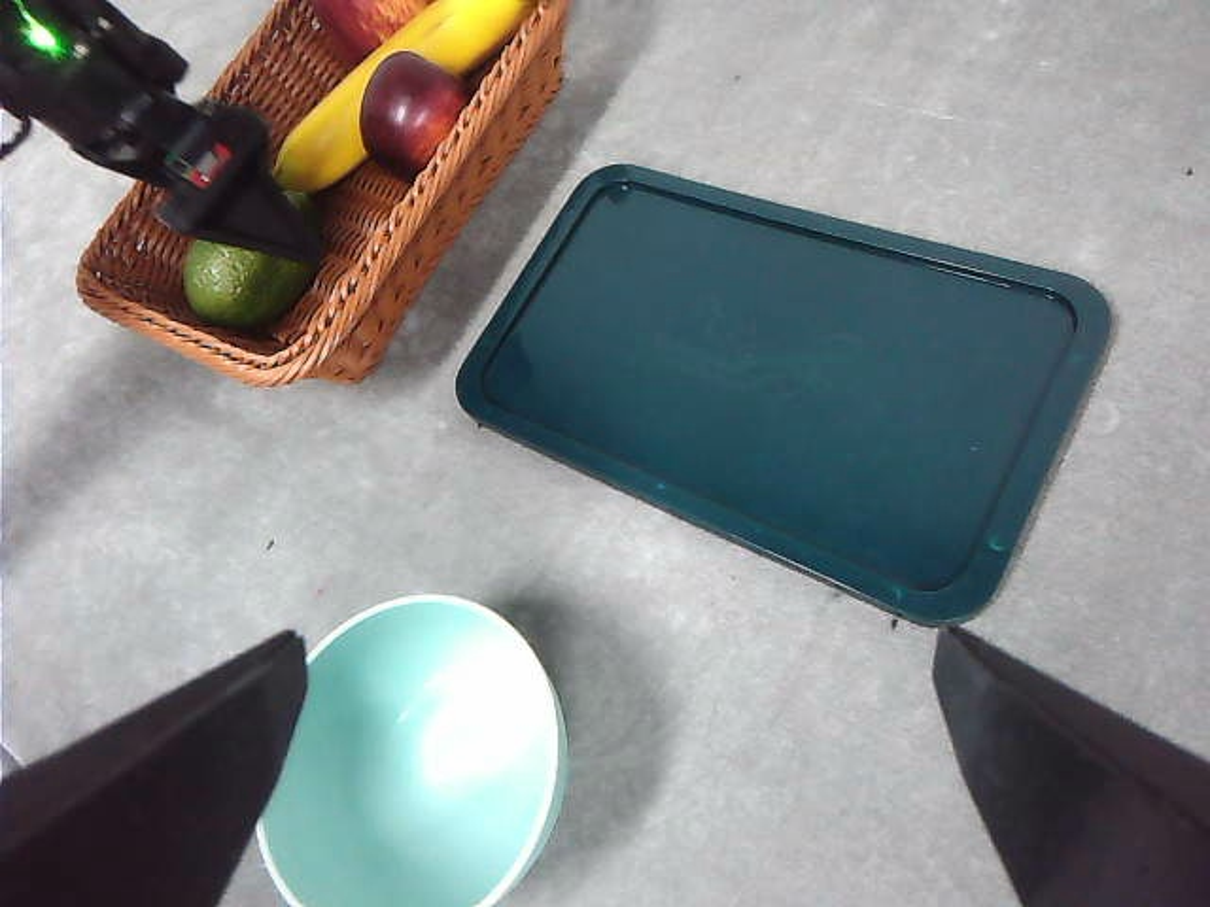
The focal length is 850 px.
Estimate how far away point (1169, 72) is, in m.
0.40
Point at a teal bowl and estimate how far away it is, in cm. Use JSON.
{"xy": [407, 756], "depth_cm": 36.6}
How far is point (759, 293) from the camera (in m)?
0.41
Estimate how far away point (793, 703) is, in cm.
33.2
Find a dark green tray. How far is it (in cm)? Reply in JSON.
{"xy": [795, 376], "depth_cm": 38.6}
